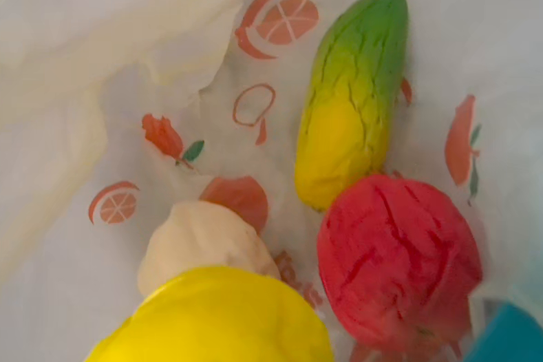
the red ball span across: 6.3 cm
the green bumpy fruit at (360, 51) distance from viewpoint: 24.8 cm
more distant: the red ball or the orange fruit at (241, 195): The orange fruit
